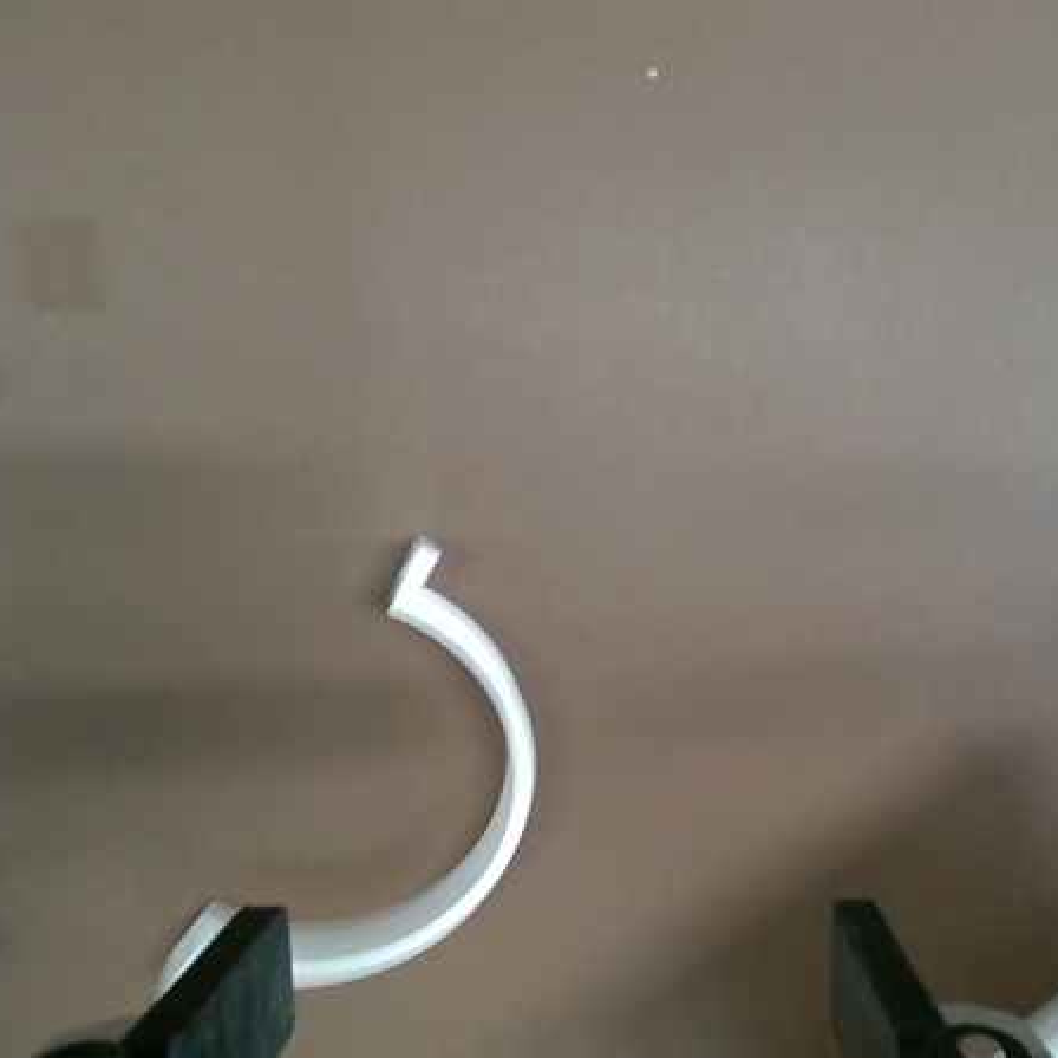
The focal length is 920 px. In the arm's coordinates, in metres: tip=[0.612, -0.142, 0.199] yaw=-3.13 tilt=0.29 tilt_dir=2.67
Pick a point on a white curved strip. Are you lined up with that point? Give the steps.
White curved strip: at (345, 950)
Spot straight below the gripper: (467, 637)
Offset right in the picture ≈ -0.054 m
Offset up in the picture ≈ -0.123 m
Picture right, in the arm's axes = (cos(yaw), sin(yaw)) = (cos(-3.13), sin(-3.13)) = (-1.000, -0.012)
Picture up, in the arm's axes = (-sin(yaw), cos(yaw)) = (0.012, -1.000)
Move = offset right * picture right + offset up * picture up = -0.054 * (-1.000, -0.012) + (-0.123) * (0.012, -1.000) = (0.053, 0.124) m
New position = tip + move = (0.612, -0.142) + (0.053, 0.124) = (0.665, -0.018) m
Distance to move = sqrt(0.053^2 + 0.124^2) = 0.135 m
Lined up (within 0.02 m)? 0.135 >= 0.02, so no
